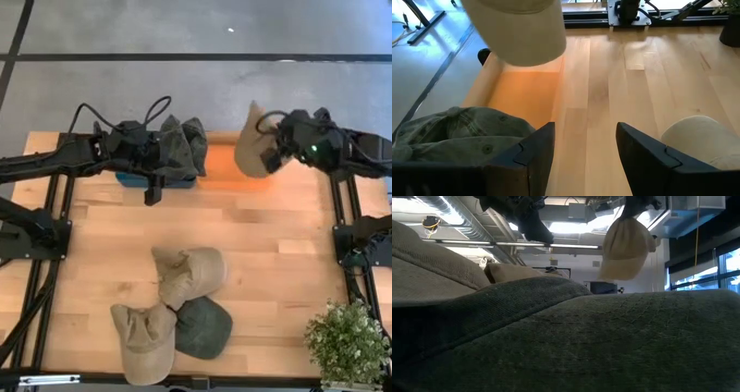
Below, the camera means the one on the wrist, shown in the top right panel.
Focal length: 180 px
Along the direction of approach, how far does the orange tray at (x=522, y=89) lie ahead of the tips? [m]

Roughly 0.324 m

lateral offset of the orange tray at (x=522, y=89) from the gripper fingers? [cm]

12.3 cm to the left

